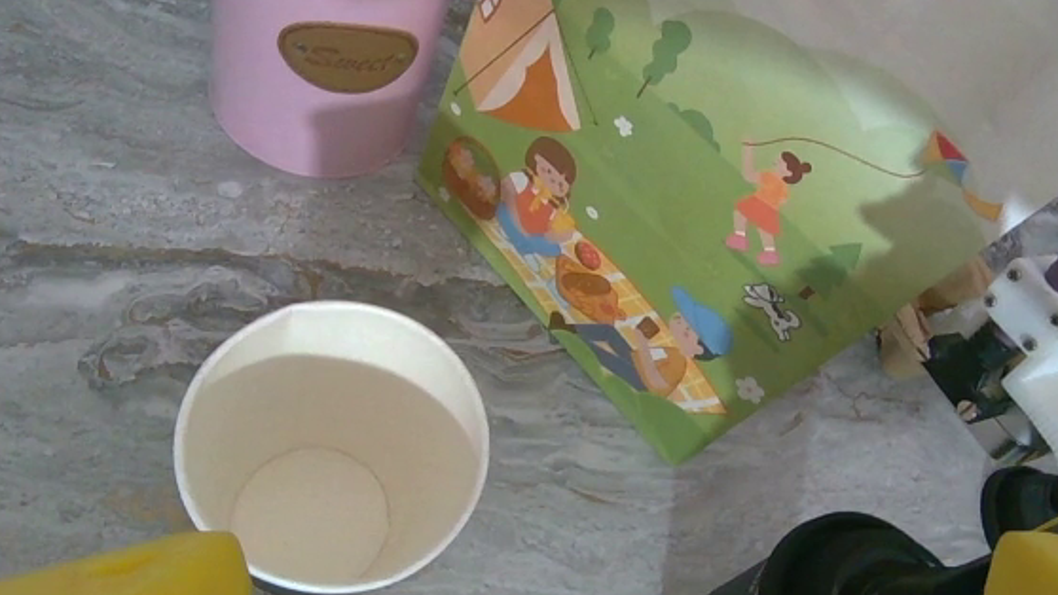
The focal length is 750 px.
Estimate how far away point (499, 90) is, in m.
0.331
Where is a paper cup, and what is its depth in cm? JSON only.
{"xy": [334, 446], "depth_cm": 31.1}
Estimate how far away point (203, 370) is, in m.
0.209
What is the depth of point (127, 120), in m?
0.358
